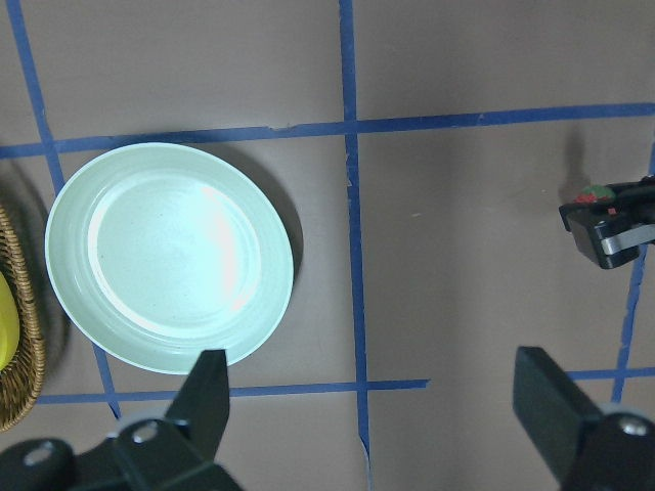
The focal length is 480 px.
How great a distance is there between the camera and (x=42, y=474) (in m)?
0.087

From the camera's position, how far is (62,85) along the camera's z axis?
0.359m

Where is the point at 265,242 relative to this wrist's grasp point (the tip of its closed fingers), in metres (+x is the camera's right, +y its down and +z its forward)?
(-0.068, -0.040, 0.228)

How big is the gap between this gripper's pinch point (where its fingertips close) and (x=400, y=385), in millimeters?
304

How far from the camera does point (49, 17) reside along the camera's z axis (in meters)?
0.344

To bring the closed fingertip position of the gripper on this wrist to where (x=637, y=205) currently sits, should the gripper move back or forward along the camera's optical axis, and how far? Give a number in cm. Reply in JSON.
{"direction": "forward", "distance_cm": 13.1}

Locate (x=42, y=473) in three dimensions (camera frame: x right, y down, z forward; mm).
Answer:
(-54, 42, 87)

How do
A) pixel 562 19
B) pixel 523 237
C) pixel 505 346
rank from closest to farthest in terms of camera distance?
pixel 562 19 < pixel 523 237 < pixel 505 346

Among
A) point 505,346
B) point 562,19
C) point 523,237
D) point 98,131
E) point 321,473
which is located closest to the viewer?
point 562,19

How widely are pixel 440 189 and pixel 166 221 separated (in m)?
0.223

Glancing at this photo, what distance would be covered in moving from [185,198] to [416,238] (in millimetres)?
189

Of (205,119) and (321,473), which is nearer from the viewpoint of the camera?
(205,119)

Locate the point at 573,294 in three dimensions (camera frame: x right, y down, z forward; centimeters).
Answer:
(20.5, 4.3, 41.2)

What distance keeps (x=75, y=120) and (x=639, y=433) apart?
1.314ft

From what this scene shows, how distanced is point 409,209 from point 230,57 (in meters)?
0.179

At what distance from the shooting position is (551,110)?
0.362 metres

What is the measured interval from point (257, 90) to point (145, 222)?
0.459ft

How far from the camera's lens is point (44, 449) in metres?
0.093

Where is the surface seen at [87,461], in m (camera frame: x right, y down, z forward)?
(-0.051, 0.045, 0.098)

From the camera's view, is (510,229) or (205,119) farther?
(510,229)

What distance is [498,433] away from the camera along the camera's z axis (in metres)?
0.462

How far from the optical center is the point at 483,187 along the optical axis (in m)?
0.382

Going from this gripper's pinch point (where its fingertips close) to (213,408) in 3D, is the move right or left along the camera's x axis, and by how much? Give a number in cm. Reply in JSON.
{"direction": "left", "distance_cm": 4.4}

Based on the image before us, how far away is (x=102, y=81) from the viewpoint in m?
0.358

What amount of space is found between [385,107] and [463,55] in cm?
6.7

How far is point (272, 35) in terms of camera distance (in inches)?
13.65

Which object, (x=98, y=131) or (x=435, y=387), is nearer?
(x=98, y=131)
